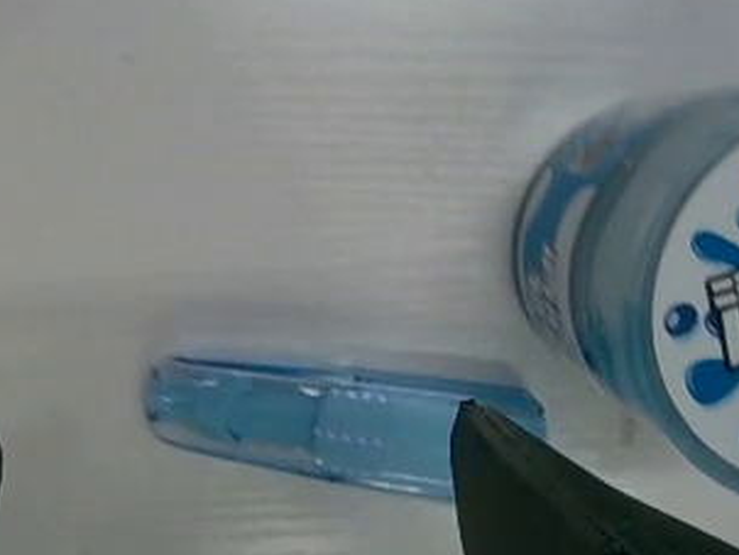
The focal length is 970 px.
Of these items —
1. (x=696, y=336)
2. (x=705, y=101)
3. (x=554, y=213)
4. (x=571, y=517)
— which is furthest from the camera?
(x=554, y=213)

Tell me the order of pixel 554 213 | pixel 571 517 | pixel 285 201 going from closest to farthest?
1. pixel 571 517
2. pixel 554 213
3. pixel 285 201

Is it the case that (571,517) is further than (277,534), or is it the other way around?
(277,534)

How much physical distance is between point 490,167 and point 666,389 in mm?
78

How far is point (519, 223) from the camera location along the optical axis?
20.8cm

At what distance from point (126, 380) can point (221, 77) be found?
69 millimetres

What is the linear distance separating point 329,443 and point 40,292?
0.07m

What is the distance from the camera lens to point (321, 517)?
0.716 feet

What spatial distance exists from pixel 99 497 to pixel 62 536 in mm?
13

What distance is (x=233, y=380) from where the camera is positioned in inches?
7.94

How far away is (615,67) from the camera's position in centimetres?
21.0

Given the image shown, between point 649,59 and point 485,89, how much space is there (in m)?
0.04

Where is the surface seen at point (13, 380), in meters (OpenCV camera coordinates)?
(-0.079, 0.023, 0.206)

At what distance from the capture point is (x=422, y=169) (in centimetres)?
20.9

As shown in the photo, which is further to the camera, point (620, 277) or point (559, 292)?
point (559, 292)

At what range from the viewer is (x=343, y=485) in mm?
218

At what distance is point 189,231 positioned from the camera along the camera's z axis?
0.20m

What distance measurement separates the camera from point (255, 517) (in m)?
0.22

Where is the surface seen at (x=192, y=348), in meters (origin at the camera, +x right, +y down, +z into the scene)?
(-0.039, 0.016, 0.209)

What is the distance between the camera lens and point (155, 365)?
208 mm

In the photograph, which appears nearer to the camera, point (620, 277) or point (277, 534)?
point (620, 277)

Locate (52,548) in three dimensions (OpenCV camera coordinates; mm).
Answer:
(-72, 62, 212)
